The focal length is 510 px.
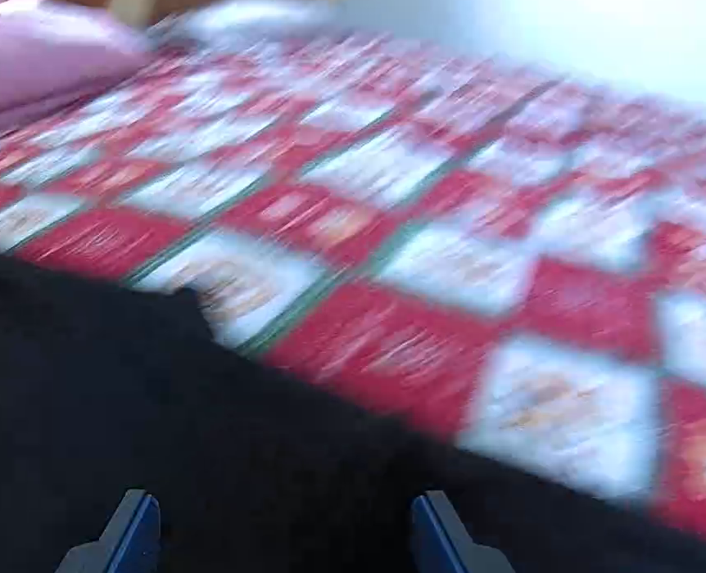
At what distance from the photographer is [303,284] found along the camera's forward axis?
258 mm

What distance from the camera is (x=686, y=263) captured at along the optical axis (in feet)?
1.07

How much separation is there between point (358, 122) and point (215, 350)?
1.312ft

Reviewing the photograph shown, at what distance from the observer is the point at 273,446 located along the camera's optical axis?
15.4 cm

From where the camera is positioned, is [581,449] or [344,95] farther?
[344,95]

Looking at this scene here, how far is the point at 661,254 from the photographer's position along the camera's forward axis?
33.4 cm

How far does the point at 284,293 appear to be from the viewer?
0.25m

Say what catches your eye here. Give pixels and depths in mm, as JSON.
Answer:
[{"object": "bedspread", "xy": [522, 245], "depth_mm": 325}, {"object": "pants", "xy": [193, 457], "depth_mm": 149}]

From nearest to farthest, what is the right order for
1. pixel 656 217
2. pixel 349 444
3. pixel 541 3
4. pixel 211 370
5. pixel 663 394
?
1. pixel 349 444
2. pixel 211 370
3. pixel 663 394
4. pixel 656 217
5. pixel 541 3

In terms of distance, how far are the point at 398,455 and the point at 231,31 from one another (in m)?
1.22

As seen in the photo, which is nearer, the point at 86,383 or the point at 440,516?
the point at 440,516

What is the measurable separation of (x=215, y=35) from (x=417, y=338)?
43.70 inches

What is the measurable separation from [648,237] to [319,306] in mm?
284

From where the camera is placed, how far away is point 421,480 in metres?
0.15

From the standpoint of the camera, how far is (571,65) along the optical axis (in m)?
1.95

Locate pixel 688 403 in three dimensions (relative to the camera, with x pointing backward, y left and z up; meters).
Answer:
(-0.197, -0.162, -0.047)

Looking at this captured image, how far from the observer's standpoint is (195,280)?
0.819 feet

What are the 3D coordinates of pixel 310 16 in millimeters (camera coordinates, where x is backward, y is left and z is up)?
(-1326, 97, 797)
